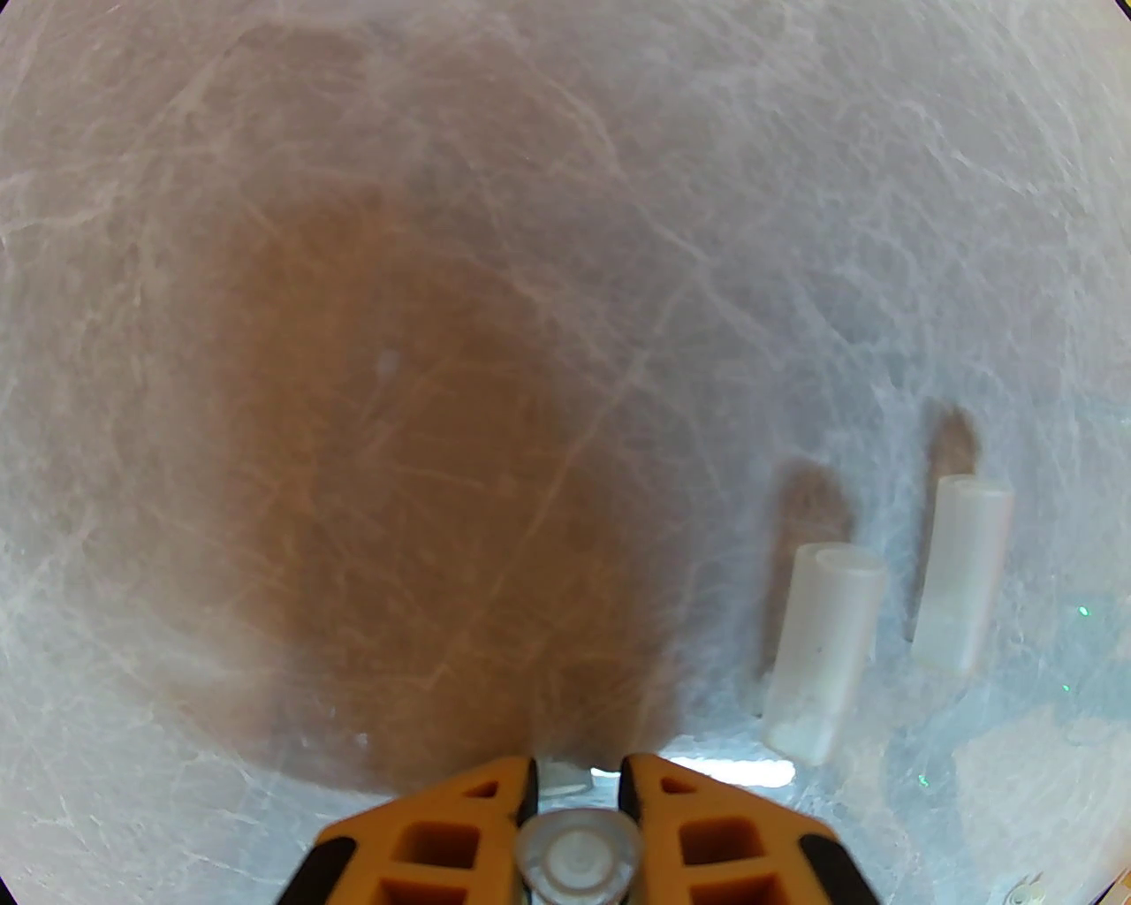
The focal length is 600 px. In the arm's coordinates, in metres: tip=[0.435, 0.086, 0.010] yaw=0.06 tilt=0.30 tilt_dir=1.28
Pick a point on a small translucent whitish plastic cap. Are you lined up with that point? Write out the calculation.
Small translucent whitish plastic cap: at (579, 855)
Where the gripper would land: (531, 749)
Error right in the image ≈ 0.002 m
Error up in the image ≈ 0.007 m (measured parallel to the ground, though from here the point appears below the landing spot)
Image right, in the arm's axes = (cos(yaw), sin(yaw)) = (cos(0.06), sin(0.06)) = (0.998, 0.060)
Image up, in the arm's axes = (-sin(yaw), cos(yaw)) = (-0.060, 0.998)
Move = error right × image right + error up × image up = 0.002 × (0.998, 0.060) + 0.007 × (-0.060, 0.998) = (0.002, 0.007) m
New position = tip + move = (0.435, 0.086) + (0.002, 0.007) = (0.437, 0.093) m
Distance to move = √(0.002² + 0.007²) = 0.007 m
Lined up (within 0.02 m)? 0.007 < 0.02, so yes
